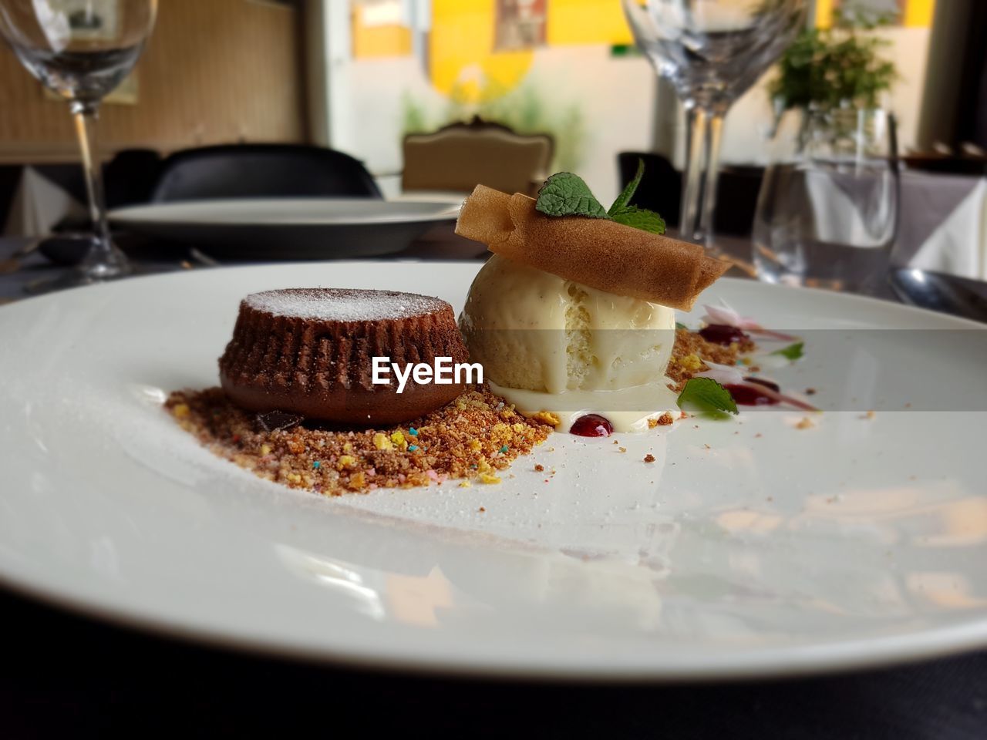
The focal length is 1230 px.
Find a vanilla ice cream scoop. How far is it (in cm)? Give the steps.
Location: (568, 345)
Endpoints: (466, 304), (675, 398)
Apparent size = sqrt((675 - 466)^2 + (398 - 304)^2) = 229 px
Physical size: about 7.6 cm
Distance = focal length * physical size / apparent size = 1230 * 7.6 / 229 = 40.8 cm
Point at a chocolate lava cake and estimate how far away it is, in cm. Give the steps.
Location: (338, 353)
Endpoints: (219, 359), (466, 351)
Apparent size = sqrt((466 - 219)^2 + (359 - 351)^2) = 247 px
Physical size: about 7.5 cm
Distance = focal length * physical size / apparent size = 1230 * 7.5 / 247 = 37.3 cm
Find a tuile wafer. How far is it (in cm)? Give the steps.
Location: (591, 249)
Endpoints: (460, 213), (711, 284)
Apparent size = sqrt((711 - 460)^2 + (284 - 213)^2) = 261 px
Physical size: about 8.2 cm
Distance = focal length * physical size / apparent size = 1230 * 8.2 / 261 = 38.6 cm
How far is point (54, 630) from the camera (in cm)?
27.1
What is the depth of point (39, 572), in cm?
23.7
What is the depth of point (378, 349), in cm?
37.1
